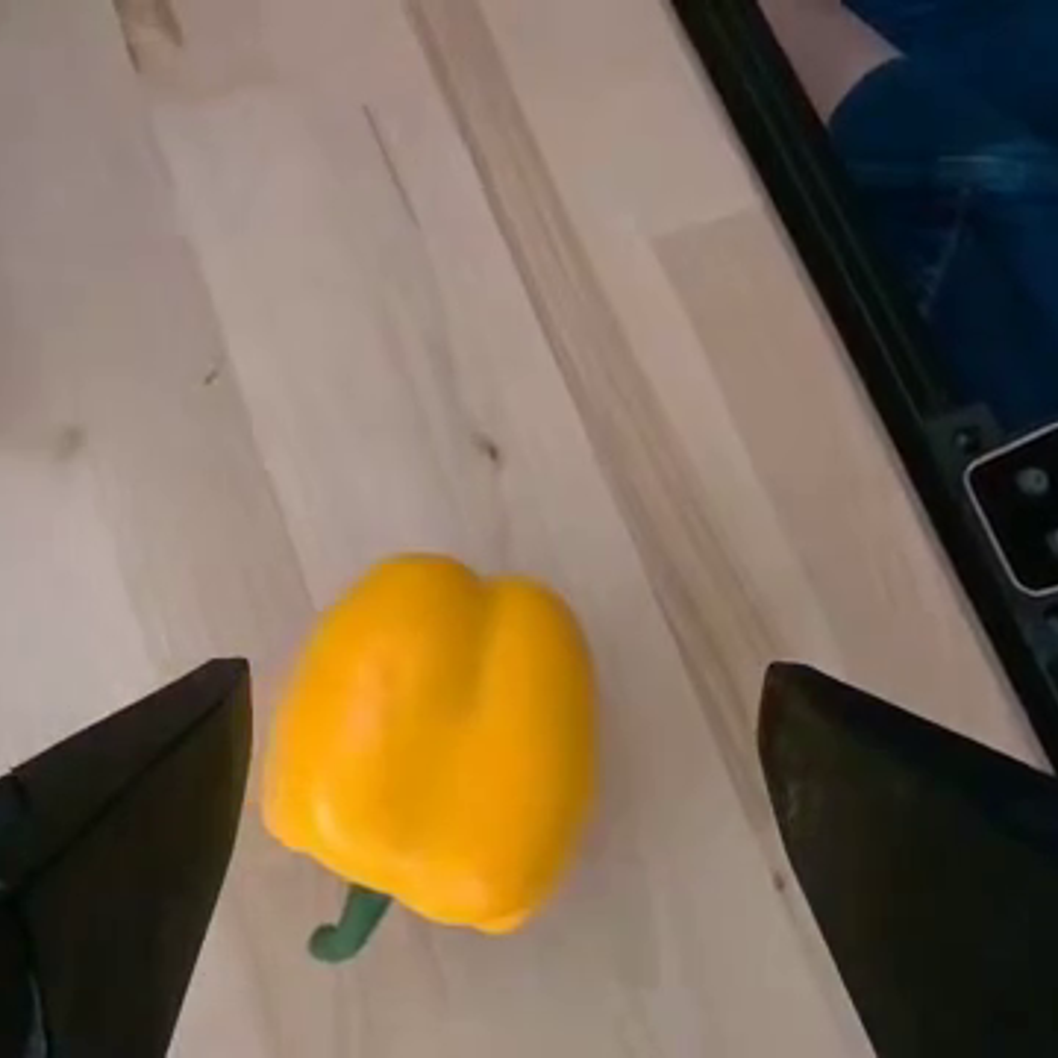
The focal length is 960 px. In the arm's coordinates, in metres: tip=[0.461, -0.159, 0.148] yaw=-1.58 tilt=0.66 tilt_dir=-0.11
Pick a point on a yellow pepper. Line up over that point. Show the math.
Yellow pepper: at (427, 792)
Spot straight below the gripper: (444, 761)
Gap right in the image ≈ -0.004 m
Gap up in the image ≈ -0.006 m
Image right, in the arm's axes = (cos(yaw), sin(yaw)) = (cos(-1.58), sin(-1.58)) = (-0.009, -1.000)
Image up, in the arm's axes = (-sin(yaw), cos(yaw)) = (1.000, -0.009)
Move = gap right × image right + gap up × image up = -0.004 × (-0.009, -1.000) + (-0.006) × (1.000, -0.009) = (-0.006, 0.004) m
New position = tip + move = (0.461, -0.159) + (-0.006, 0.004) = (0.455, -0.155) m
Distance to move = √((-0.006)² + 0.004²) = 0.007 m
Lined up before the move (within 0.02 m)? 0.007 < 0.02, so yes
